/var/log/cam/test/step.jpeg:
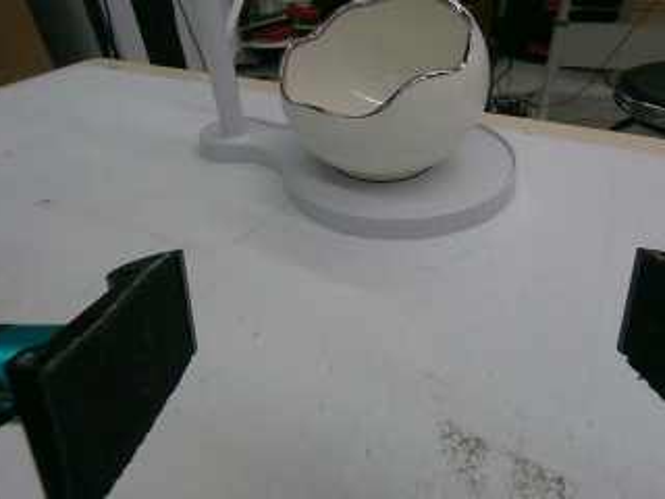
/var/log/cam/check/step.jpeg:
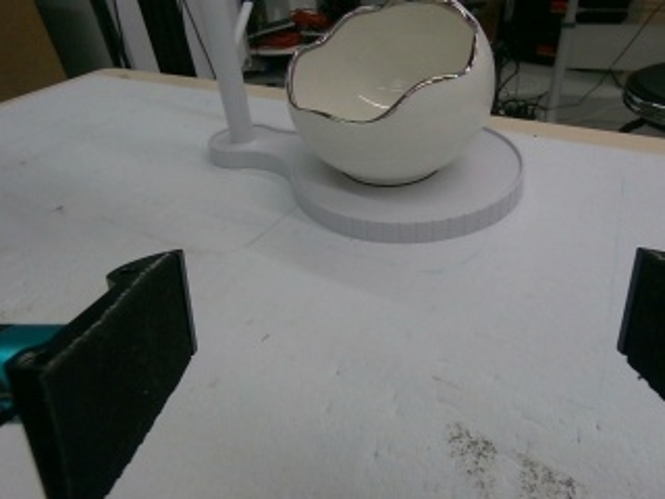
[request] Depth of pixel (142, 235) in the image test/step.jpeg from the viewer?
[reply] Roughly 11.7 inches from the viewpoint.
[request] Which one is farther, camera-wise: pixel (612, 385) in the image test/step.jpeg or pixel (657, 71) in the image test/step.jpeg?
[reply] The farther one is pixel (657, 71) in the image test/step.jpeg.
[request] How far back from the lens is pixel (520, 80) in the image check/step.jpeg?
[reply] 89.8 inches.
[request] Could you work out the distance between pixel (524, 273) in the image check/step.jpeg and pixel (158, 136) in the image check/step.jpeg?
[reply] It comes to 14.1 inches.
